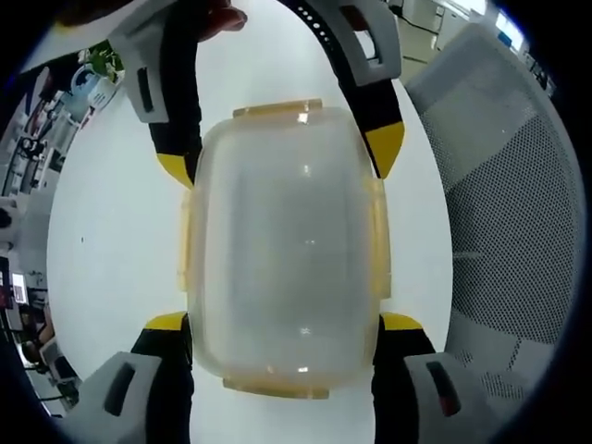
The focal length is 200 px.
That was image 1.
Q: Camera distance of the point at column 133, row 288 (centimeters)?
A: 18.6 cm.
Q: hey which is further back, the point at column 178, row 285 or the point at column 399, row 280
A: The point at column 178, row 285.
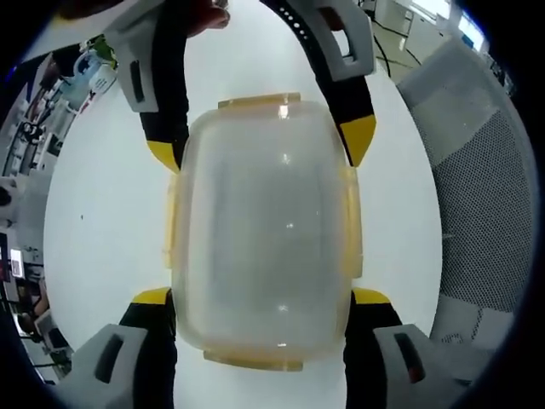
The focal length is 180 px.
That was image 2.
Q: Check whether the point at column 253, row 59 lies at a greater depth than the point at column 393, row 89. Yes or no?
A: Yes.
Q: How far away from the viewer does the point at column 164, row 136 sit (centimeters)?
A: 9.5 cm.
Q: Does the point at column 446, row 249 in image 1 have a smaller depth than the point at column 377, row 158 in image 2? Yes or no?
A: Yes.
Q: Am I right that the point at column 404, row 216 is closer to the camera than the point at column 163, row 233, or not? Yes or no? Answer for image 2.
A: Yes.
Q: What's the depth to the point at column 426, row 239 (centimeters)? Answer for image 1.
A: 15.0 cm.
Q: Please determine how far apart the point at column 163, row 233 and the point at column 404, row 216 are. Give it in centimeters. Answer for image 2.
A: 26.5 cm.
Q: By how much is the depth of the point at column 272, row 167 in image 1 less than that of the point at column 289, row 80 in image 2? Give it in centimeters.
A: 4.0 cm.
